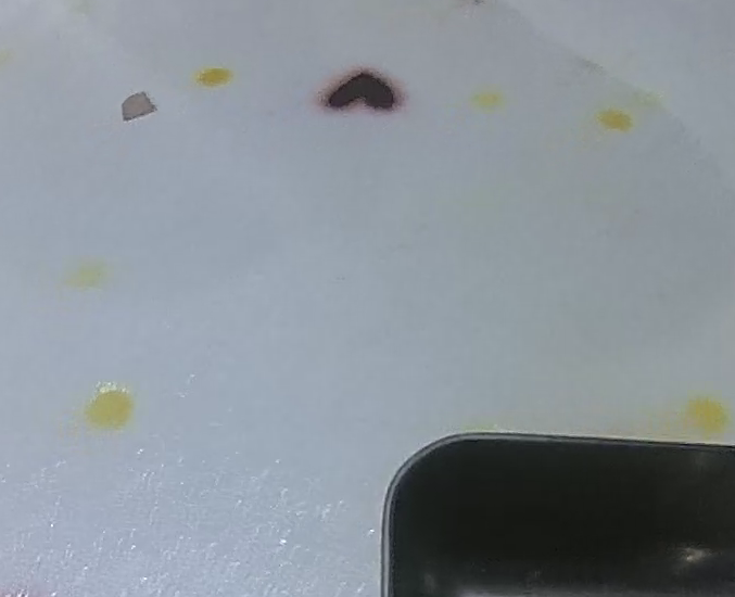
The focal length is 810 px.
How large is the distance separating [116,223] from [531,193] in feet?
0.493

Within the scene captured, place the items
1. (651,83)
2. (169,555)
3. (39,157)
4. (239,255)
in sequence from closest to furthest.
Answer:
(169,555)
(239,255)
(39,157)
(651,83)

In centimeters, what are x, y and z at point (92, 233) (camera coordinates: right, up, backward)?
(-9.8, 2.7, -28.2)

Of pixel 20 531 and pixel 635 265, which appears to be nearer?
pixel 20 531

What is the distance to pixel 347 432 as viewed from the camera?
0.765 ft

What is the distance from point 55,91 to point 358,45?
134 millimetres

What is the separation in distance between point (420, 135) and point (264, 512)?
0.539ft

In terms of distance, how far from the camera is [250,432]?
233 millimetres

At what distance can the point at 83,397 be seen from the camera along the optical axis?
239mm

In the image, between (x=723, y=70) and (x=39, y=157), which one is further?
(x=723, y=70)

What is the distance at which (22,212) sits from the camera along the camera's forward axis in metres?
0.289

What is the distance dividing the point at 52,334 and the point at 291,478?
97mm

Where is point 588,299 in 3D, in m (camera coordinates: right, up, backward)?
(0.074, 0.001, -0.266)

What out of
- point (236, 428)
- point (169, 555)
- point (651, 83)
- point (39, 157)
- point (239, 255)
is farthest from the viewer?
point (651, 83)

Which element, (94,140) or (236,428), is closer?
(236,428)

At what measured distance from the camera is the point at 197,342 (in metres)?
0.252

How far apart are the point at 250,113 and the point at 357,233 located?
8.0cm

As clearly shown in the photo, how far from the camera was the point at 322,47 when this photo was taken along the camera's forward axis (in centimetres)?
35.1

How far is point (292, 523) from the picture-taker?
0.708 feet

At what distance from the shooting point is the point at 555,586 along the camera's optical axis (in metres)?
0.194

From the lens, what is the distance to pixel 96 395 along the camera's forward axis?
0.240m

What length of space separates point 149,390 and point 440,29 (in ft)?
0.715

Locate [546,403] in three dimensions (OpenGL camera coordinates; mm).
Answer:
(54, -31, -241)
